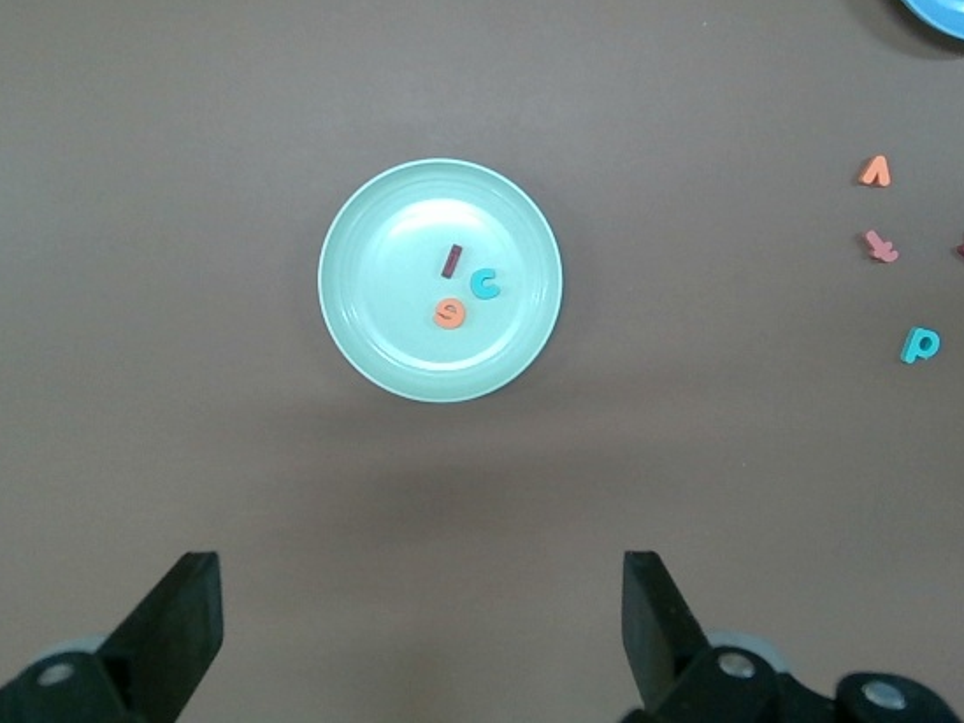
The horizontal and vertical correction to target the green plate located at column 394, row 322 is 5.2cm left and 1.6cm up.
The remaining forward travel before the fingers are even with the green plate located at column 394, row 322 is 41.2cm.
